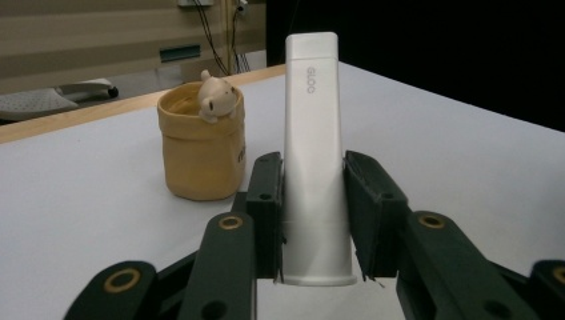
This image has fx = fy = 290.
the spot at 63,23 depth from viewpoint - 1.09m.
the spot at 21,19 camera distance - 1.01m.
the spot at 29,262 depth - 0.19m.
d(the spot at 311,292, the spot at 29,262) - 0.19m.
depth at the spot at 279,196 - 0.08m.
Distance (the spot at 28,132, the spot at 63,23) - 1.02m.
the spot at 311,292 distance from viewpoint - 0.19m.
